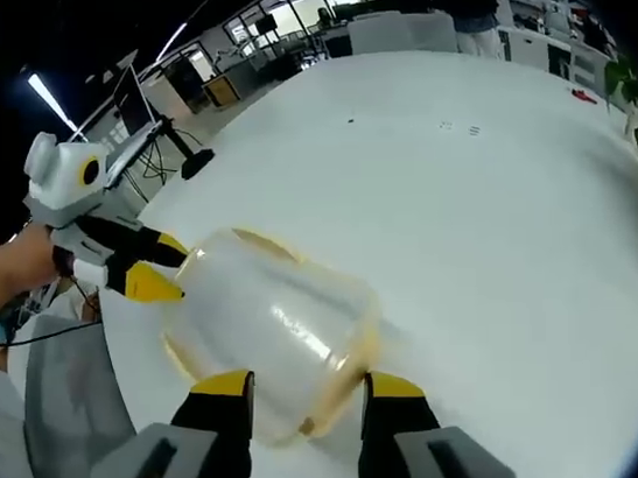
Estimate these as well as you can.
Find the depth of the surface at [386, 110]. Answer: 39.0 cm
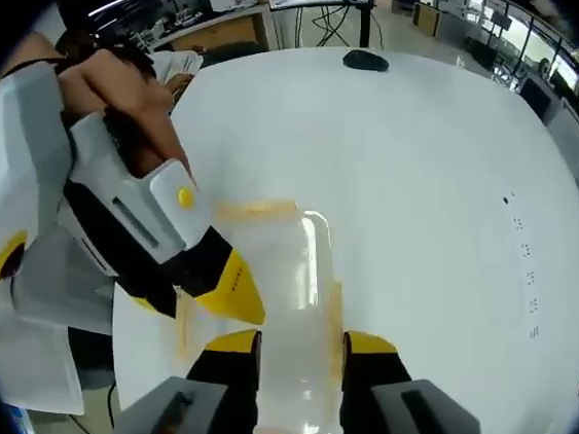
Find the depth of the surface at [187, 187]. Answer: 7.3 cm
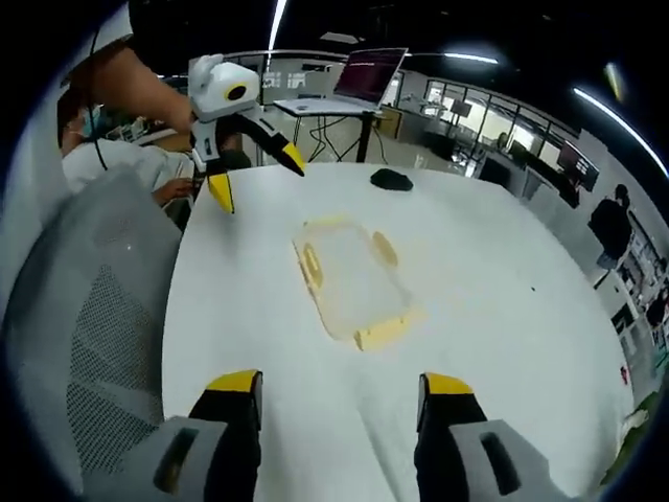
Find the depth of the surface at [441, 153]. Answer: 392.1 cm
